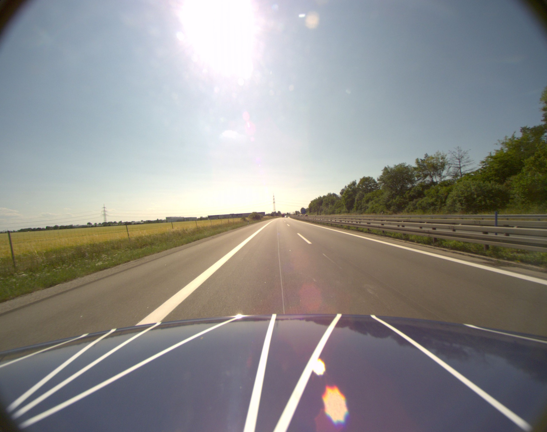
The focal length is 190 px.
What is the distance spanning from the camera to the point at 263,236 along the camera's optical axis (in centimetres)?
1504

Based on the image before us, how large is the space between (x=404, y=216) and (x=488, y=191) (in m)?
9.41

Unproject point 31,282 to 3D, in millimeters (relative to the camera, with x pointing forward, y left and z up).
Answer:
(5628, 7123, -1870)

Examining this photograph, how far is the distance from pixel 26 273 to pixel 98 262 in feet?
6.54

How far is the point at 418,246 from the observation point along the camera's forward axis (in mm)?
8893

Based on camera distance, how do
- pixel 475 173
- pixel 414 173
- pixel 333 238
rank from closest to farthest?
pixel 333 238, pixel 475 173, pixel 414 173

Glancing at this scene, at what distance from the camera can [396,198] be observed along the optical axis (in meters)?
41.6

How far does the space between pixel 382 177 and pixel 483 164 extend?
18623 mm

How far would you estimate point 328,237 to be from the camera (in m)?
13.7

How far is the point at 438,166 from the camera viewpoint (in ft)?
121

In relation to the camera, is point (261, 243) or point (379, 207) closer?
point (261, 243)

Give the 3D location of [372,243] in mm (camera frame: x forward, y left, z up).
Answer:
(10555, -5374, -1373)

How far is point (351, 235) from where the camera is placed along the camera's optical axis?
1453 cm

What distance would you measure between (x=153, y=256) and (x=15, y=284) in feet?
13.1

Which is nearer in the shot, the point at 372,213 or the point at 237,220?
the point at 237,220

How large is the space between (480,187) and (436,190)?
787 centimetres

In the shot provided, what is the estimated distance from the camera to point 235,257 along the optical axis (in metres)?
7.86

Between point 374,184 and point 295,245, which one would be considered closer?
point 295,245

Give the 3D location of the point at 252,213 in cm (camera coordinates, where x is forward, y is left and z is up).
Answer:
(6940, 788, 179)

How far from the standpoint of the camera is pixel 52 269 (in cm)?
715

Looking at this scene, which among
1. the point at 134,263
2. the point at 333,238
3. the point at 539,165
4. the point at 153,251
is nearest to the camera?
the point at 134,263

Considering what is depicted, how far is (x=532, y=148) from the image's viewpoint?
69.5 ft

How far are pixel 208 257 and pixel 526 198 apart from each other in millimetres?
30336
